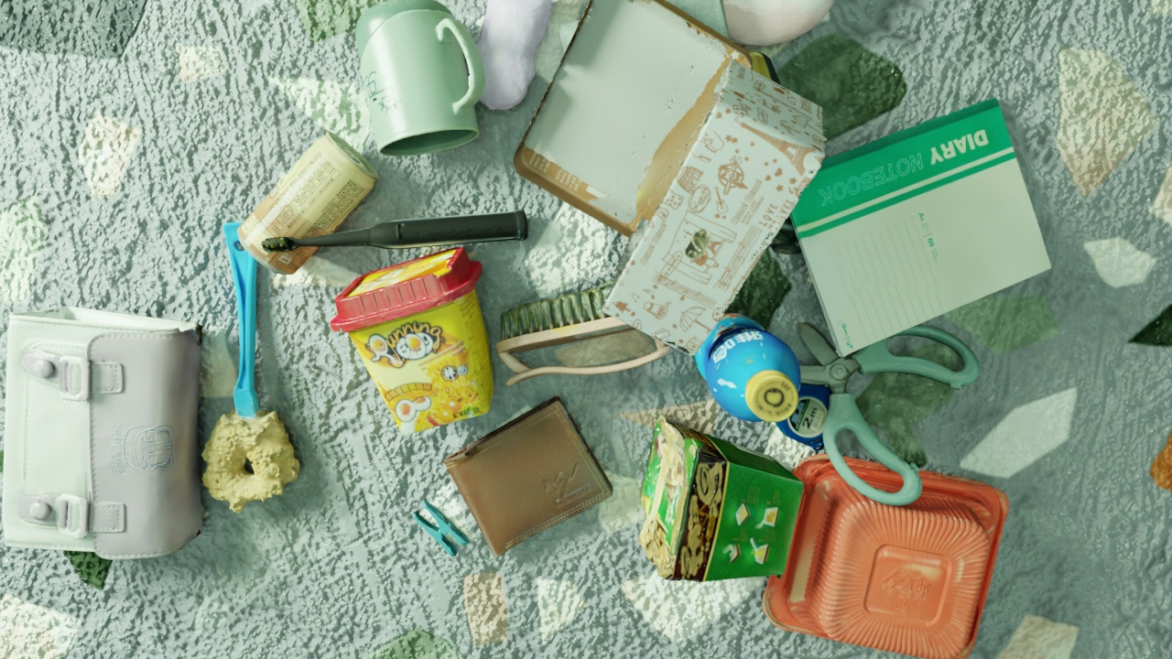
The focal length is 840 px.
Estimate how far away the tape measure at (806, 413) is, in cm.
71.5
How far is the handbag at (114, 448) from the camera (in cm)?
71.8
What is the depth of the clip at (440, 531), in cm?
75.0
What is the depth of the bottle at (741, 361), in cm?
61.7
